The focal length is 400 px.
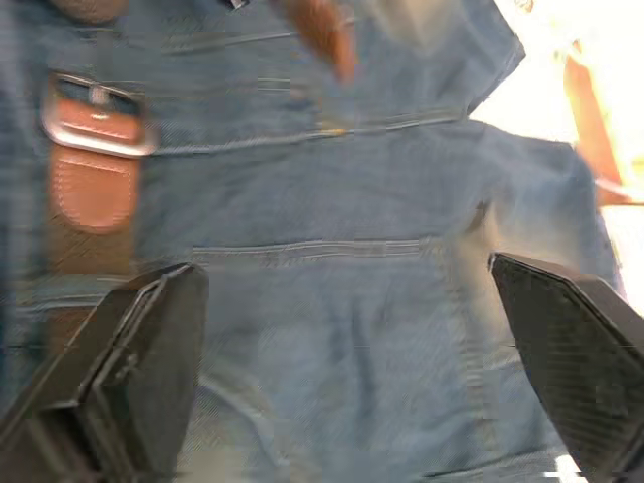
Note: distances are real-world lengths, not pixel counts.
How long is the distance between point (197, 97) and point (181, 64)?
0.020 meters

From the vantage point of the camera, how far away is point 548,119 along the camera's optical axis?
0.422m

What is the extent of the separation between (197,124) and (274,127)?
4.3cm

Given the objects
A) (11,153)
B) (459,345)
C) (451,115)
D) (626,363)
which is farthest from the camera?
(451,115)

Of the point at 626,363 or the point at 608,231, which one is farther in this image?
the point at 608,231

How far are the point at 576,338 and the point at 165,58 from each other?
0.218 meters

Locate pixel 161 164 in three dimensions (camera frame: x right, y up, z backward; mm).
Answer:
(-77, 35, -188)

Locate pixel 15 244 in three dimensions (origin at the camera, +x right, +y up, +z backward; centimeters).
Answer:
(-11.3, -0.2, -14.3)

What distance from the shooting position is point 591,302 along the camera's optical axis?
68 millimetres

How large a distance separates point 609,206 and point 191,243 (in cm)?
39.8

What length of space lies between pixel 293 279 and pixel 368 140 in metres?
0.111

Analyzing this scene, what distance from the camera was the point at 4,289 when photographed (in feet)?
0.435

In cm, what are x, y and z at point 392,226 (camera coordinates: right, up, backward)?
(4.5, 0.7, -25.2)

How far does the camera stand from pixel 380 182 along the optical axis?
10.09 inches

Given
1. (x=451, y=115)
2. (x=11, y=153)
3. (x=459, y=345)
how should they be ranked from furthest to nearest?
(x=451, y=115)
(x=459, y=345)
(x=11, y=153)

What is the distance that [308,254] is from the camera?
217 mm

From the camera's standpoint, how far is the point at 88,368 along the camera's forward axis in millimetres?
57

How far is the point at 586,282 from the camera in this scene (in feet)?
0.240

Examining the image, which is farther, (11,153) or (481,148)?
(481,148)

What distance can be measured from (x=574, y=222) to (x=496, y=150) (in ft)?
0.383

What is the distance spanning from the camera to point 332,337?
21.3 cm

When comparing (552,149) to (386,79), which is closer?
(386,79)

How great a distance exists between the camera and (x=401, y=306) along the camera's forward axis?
9.39 inches
